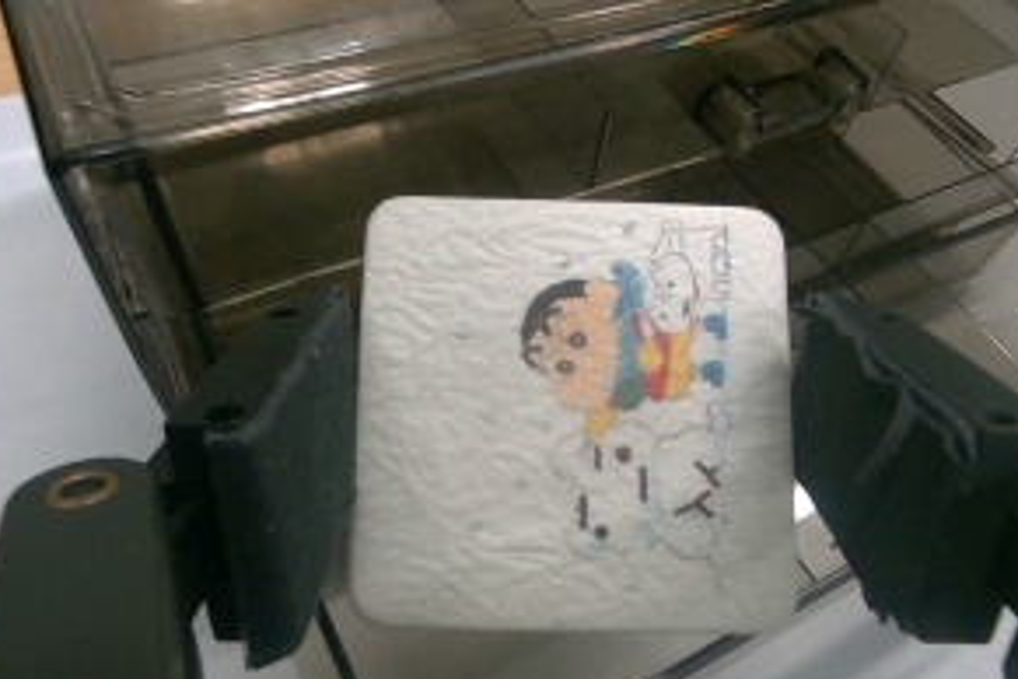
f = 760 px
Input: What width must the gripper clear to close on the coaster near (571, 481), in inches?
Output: Approx. 2.0 inches.
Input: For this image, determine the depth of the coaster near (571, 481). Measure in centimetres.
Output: Approx. 8.9 centimetres.
